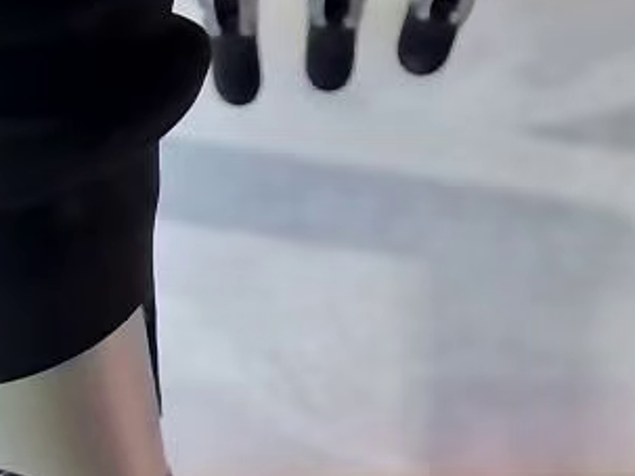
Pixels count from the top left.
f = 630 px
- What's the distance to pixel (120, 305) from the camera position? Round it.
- 7 cm
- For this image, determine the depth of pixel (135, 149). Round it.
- 6 cm
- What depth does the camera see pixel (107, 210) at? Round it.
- 7 cm
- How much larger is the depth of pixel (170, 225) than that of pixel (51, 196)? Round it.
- 18 cm
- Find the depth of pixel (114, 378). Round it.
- 8 cm
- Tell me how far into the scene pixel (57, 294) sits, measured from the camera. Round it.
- 7 cm
